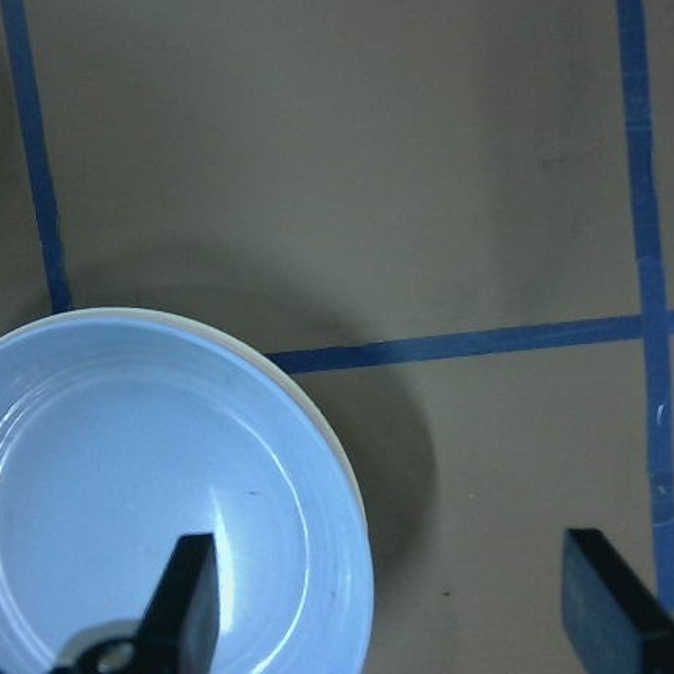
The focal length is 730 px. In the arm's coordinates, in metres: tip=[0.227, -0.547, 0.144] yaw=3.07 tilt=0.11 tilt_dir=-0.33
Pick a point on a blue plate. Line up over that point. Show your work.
Blue plate: pixel (105, 432)
Spot straight below the gripper: (400, 411)
Gap right in the image ~ -0.124 m
Gap up in the image ~ -0.006 m
Image right, in the arm's axes = (cos(yaw), sin(yaw)) = (cos(3.07), sin(3.07)) = (-0.997, 0.072)
Image up, in the arm's axes = (-sin(yaw), cos(yaw)) = (-0.072, -0.997)
Move = gap right * image right + gap up * image up = -0.124 * (-0.997, 0.072) + (-0.006) * (-0.072, -0.997) = (0.124, -0.003) m
Target = tip + move = (0.227, -0.547) + (0.124, -0.003) = (0.351, -0.550) m
Length of the move = sqrt(0.124**2 + (-0.003)**2) = 0.124 m
Lined up before moving (within 0.02 m)? 0.124 >= 0.02, so no
